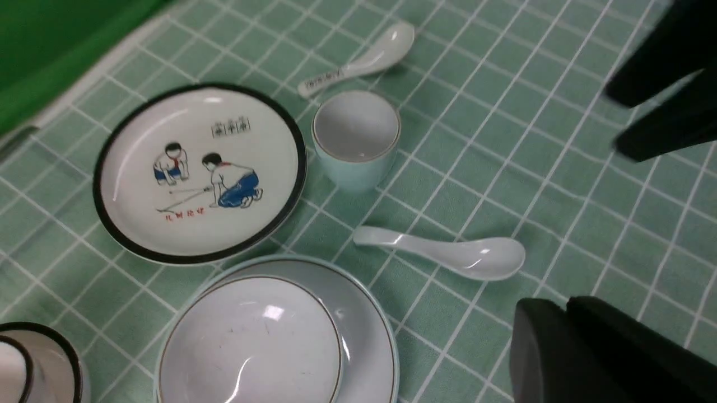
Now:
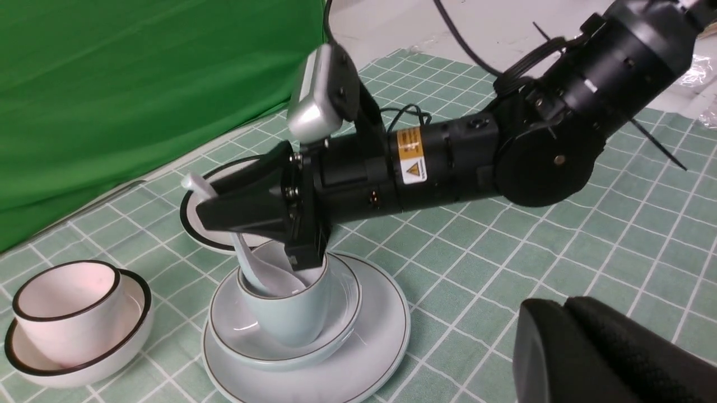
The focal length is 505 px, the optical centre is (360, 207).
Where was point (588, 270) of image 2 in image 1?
[594, 260]
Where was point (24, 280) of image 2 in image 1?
out of view
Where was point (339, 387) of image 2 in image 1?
out of view
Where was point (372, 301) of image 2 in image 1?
[353, 329]
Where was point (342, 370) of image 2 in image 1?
out of view
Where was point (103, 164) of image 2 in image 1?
out of view
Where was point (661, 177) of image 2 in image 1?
hidden
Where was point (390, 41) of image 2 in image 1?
out of view
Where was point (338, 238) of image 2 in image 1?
[302, 222]
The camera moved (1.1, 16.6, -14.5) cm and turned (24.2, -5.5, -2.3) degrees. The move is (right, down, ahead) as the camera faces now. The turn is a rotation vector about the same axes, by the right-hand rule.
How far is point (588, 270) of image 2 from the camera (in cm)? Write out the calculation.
Match in image 1: (594, 260)
Lens distortion: small
With the camera's turn undone = (594, 260) rotated by (-24.2, 5.5, 2.3) degrees = (693, 525)
Shift in y = 525 - 270 = 255 px
Pixels from centre = 525 - 207 = 318 px
Depth = (focal length * move down - pixels from centre * move ahead) / shift = (505 * 16.6 - 318 * (-14.5)) / 255 = (8383 - (-4611)) / 255 = 12994 / 255 = 51.0 cm
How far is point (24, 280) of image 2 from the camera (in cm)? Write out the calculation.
Match in image 1: out of view, so can't triangulate
Depth: about 52.9 cm
